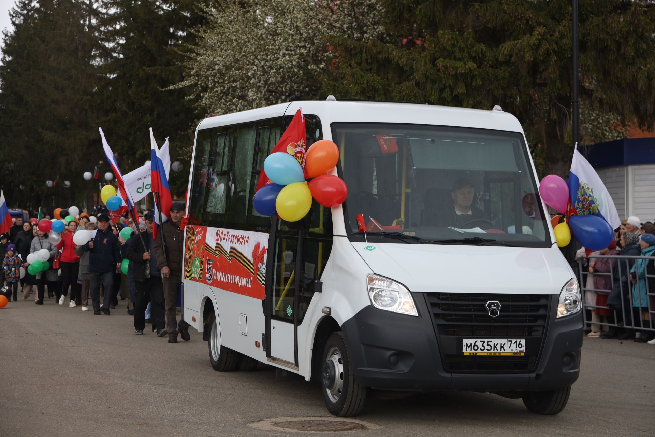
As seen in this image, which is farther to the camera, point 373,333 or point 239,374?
point 239,374

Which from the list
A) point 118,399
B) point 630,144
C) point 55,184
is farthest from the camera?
point 55,184

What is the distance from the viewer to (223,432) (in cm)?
715

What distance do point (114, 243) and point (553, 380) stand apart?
13.1 m

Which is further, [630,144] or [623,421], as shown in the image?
[630,144]

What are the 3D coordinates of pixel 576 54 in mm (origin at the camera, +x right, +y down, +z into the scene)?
(4818, -3169, 18141)

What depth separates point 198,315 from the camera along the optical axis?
1159 cm

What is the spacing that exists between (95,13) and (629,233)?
4260 cm

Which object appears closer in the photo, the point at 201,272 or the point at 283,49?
the point at 201,272

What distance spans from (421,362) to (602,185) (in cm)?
345

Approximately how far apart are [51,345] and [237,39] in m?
20.6

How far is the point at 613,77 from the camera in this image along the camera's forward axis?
21328 millimetres

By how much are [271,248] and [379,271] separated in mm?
2017

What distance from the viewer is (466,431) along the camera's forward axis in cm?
735

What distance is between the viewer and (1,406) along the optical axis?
329 inches

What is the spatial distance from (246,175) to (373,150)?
7.84 feet

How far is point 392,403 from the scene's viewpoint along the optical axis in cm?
885

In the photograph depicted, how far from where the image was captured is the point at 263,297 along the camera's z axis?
922 cm

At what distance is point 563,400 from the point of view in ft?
26.2

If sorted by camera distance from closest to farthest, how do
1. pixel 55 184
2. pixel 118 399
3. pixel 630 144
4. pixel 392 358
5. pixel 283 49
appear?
pixel 392 358
pixel 118 399
pixel 630 144
pixel 283 49
pixel 55 184

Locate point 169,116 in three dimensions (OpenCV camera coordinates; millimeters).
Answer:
(-7083, -4577, 42031)

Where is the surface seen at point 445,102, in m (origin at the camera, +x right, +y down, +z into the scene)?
(2.79, -2.74, 22.25)

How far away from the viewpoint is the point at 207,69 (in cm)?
3334
